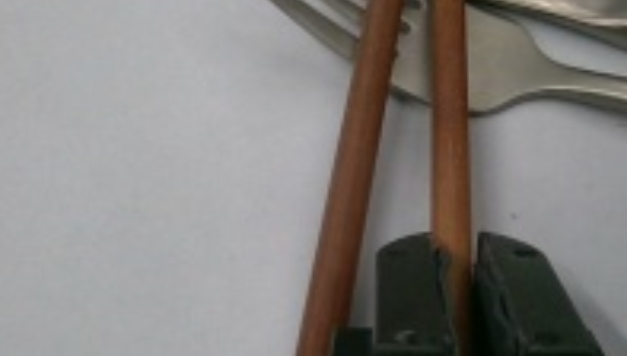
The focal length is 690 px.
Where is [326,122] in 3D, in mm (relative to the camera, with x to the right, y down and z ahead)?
(3, -10, 128)

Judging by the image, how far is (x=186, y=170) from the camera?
130 mm

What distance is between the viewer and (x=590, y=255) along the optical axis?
0.355 feet

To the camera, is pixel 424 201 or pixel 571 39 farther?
pixel 571 39

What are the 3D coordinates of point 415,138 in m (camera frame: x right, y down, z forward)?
(0.018, -0.007, 0.118)

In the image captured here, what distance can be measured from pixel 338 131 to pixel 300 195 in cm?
1.4

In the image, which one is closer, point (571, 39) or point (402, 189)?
point (402, 189)

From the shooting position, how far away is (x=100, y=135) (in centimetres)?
13.6

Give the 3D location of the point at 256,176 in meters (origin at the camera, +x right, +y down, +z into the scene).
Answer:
(-0.010, 0.000, 0.126)

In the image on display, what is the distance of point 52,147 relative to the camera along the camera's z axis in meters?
0.137

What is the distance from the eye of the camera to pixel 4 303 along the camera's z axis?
0.409 feet

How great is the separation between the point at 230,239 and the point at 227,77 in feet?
0.110

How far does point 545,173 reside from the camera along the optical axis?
11.6 centimetres

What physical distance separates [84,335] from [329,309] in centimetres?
4.9

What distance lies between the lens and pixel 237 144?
0.130 meters

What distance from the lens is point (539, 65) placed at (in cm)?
12.3

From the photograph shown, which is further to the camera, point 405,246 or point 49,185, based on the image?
point 49,185

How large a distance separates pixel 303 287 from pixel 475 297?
0.033 metres

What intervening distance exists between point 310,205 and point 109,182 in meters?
0.038

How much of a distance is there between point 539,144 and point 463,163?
0.73 inches

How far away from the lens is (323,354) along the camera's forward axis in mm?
91
